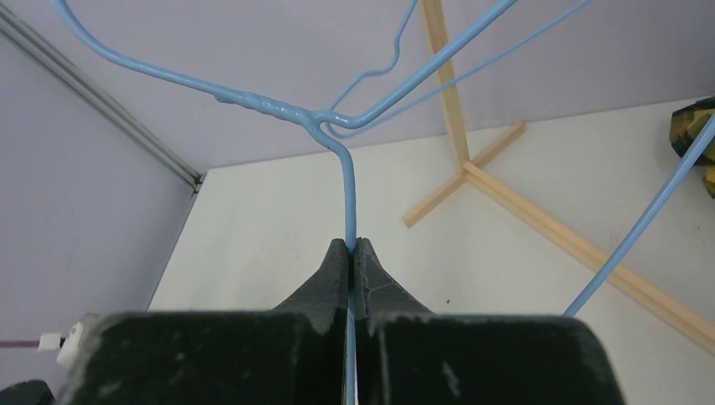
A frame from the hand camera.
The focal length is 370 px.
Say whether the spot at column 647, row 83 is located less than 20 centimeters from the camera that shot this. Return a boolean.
False
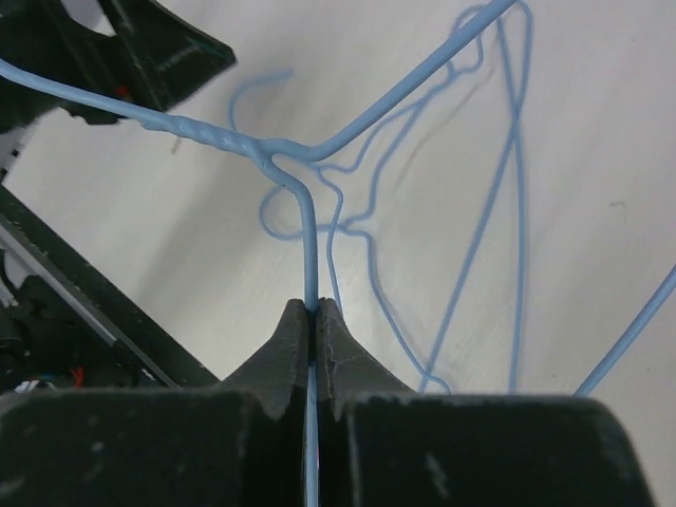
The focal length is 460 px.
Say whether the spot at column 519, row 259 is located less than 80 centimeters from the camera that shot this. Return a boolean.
True
